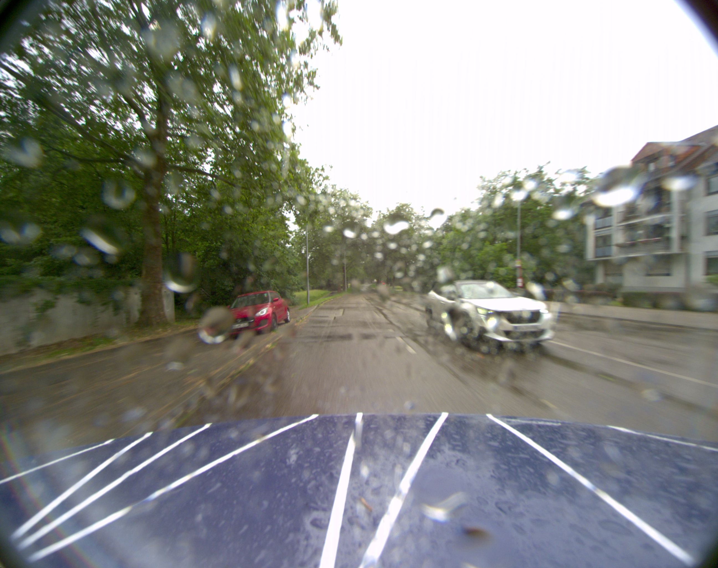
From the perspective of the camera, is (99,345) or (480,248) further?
(480,248)

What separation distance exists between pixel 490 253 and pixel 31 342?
29659mm

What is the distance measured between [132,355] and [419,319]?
9.58 m

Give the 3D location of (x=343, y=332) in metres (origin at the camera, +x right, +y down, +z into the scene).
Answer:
(-0.59, 1.60, 8.79)

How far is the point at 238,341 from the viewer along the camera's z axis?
8.21 m

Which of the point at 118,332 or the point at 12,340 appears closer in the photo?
the point at 12,340

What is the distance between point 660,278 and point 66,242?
134 ft

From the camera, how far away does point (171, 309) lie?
13.3 metres

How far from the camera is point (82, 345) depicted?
8436 mm

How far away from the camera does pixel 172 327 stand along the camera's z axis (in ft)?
36.0

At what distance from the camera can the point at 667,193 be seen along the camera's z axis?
63.8 feet

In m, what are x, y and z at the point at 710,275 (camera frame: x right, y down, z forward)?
(23.54, -0.76, 16.96)

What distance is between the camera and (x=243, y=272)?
18196mm

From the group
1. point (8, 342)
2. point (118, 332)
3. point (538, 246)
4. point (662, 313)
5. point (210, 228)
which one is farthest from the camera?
point (538, 246)

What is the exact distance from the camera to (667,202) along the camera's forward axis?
1946 cm

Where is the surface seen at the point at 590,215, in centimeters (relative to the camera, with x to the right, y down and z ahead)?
(2236, -693, 2444)

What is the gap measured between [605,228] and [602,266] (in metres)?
3.68

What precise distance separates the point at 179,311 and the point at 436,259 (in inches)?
1381

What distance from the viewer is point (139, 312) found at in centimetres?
1135

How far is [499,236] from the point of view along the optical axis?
107 feet

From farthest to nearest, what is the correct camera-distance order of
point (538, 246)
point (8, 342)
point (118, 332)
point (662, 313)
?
point (538, 246)
point (662, 313)
point (118, 332)
point (8, 342)

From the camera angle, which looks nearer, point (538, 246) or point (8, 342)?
point (8, 342)

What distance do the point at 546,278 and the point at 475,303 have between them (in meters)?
34.5
